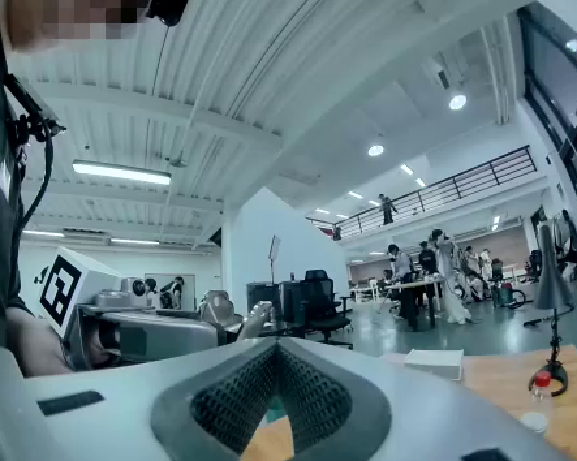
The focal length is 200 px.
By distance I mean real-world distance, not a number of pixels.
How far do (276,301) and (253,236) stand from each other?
1.246 m

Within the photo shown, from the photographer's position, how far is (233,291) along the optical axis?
3.094m

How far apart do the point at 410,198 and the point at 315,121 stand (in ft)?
16.114

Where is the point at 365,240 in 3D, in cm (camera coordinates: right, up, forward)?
(215.8, -25.6, 533.9)

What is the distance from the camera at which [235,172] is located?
9.132ft

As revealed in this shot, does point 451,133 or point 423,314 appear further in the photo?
point 451,133

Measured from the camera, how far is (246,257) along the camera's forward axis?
11.137ft

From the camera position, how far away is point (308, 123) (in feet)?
5.925

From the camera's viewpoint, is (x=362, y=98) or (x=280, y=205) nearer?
(x=362, y=98)

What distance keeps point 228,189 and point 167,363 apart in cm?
338.2

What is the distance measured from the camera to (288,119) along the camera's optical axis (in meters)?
1.987

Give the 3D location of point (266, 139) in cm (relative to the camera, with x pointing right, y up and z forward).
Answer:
(-23.9, 100.0, 208.1)

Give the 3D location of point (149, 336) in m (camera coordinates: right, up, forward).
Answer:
(-0.100, -0.075, 0.111)

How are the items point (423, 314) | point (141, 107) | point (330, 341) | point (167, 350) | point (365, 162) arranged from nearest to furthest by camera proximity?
point (167, 350) < point (141, 107) < point (330, 341) < point (423, 314) < point (365, 162)

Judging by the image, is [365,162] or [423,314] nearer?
[423,314]

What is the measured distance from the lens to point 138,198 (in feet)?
9.060

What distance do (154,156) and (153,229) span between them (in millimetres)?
2387

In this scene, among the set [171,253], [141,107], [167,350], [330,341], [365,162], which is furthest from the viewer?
[365,162]

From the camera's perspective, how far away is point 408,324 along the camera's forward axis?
2793 mm

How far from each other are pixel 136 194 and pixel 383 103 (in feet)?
15.805

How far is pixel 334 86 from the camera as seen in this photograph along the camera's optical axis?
5.009 ft

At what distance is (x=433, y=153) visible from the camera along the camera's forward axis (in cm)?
468.9

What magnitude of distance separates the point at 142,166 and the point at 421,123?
5.646 m
